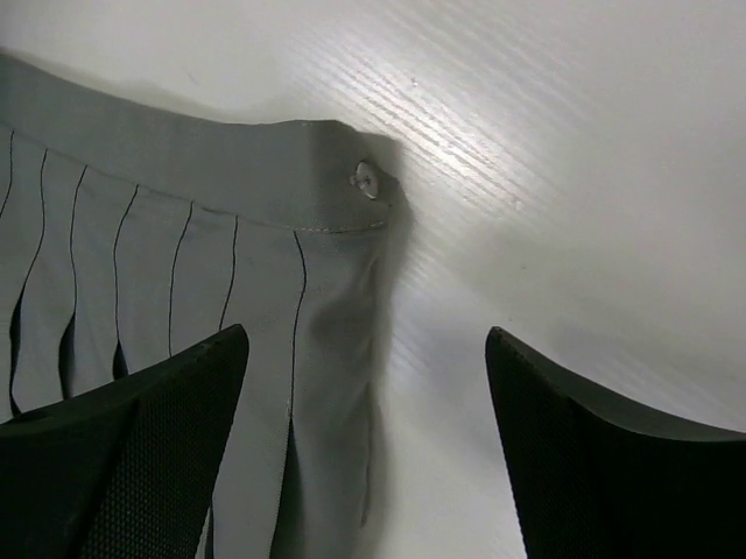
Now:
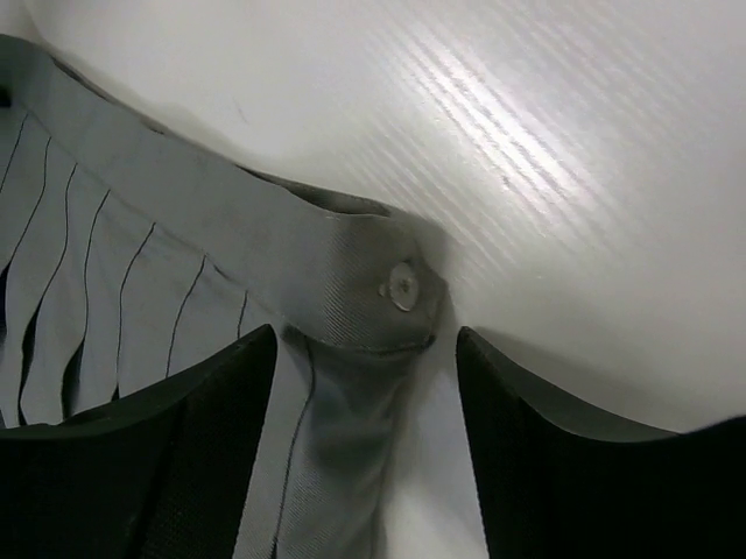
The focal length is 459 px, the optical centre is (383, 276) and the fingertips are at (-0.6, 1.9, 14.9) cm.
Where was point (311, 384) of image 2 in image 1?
[303, 278]
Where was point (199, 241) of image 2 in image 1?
[184, 191]
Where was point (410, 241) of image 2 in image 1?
[366, 147]
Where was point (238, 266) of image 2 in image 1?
[224, 200]
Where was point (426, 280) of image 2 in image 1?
[382, 177]
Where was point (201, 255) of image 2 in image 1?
[188, 202]
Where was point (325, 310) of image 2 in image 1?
[308, 204]
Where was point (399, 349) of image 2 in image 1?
[371, 228]
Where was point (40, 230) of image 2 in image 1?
[14, 220]
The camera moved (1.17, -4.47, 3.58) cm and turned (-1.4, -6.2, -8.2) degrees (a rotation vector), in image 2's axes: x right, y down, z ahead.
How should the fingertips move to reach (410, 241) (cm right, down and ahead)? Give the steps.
In image 1: (366, 147)
Lens distortion: small
Corrected for the turn = (366, 147) rotated by (1.4, 6.2, 8.2) degrees = (435, 137)
Parallax in y = 137 - 241 = -104 px
Pixels from centre = 137 - 276 = -139 px
Depth = (focal length * move down - pixels from centre * move ahead) / parallax = (459 * (-4.47) - (-139) * 3.58) / (-104) = (-2051.73 - (-497.62)) / (-104) = -1554.11 / (-104) = 14.9 cm
Right of the camera = (x - centre x) * depth / focal length = (410 - 383) * 14.9 / 459 = 0.9 cm
Down from the camera = (y - centre y) * depth / focal length = (241 - 276) * 14.9 / 459 = -1.1 cm
From the fingertips = (right, down, depth) - fingertips = (0.9, -1.1, 14.9) - (-0.6, 1.9, 14.9) = (1.5, -3.0, 0.0) cm
Between the fingers? no
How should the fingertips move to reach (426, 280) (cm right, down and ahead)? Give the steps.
In image 1: (382, 177)
Lens distortion: small
Corrected for the turn = (382, 177) rotated by (1.4, 6.2, 8.2) degrees = (447, 169)
Parallax in y = 169 - 280 = -111 px
Pixels from centre = 169 - 276 = -107 px
Depth = (focal length * move down - pixels from centre * move ahead) / parallax = (459 * (-4.47) - (-107) * 3.58) / (-111) = (-2051.73 - (-383.06)) / (-111) = -1668.67 / (-111) = 15.0 cm
Right of the camera = (x - centre x) * depth / focal length = (426 - 383) * 15.0 / 459 = 1.4 cm
Down from the camera = (y - centre y) * depth / focal length = (280 - 276) * 15.0 / 459 = 0.1 cm
From the fingertips = (right, down, depth) - fingertips = (1.4, 0.1, 15.0) - (-0.6, 1.9, 14.9) = (2.0, -1.8, 0.1) cm
Between the fingers? maybe
